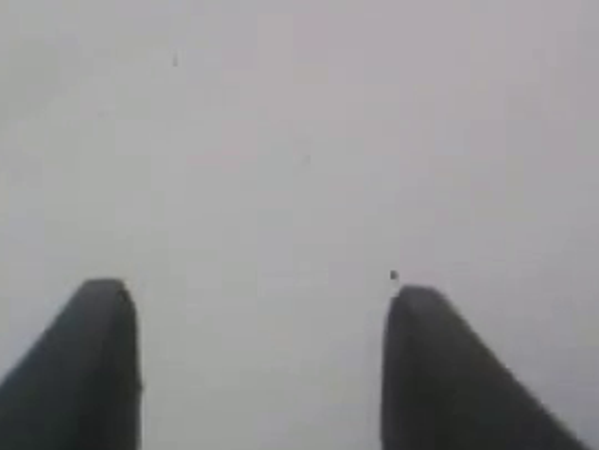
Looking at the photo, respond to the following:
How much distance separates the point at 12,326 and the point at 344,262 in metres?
0.073

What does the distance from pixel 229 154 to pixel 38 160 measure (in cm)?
4.1

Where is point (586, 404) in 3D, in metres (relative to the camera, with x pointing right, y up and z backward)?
(0.058, -0.036, -0.231)

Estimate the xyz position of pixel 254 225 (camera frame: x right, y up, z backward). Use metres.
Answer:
(-0.009, 0.000, -0.227)

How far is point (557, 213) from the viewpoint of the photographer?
0.222 meters

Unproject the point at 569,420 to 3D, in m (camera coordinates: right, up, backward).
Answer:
(0.055, -0.039, -0.232)

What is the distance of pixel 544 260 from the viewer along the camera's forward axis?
0.738 ft

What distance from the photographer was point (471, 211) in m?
0.224

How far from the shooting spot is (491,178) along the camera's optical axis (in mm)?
222

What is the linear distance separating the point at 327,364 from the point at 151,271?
0.041 meters

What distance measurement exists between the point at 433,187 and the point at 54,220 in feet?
0.261

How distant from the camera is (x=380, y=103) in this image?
0.220 metres

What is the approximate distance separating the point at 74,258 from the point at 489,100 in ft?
0.303

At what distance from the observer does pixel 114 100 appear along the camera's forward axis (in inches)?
8.81

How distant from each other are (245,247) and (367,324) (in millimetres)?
30

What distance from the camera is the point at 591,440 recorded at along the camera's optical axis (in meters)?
0.232

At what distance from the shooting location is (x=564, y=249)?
0.735ft

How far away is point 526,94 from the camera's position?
8.56 inches
